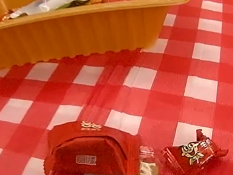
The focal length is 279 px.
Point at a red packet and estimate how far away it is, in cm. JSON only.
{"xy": [92, 153], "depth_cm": 17.5}
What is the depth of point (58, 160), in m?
0.174
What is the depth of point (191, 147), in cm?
17.6
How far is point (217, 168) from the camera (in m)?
0.184
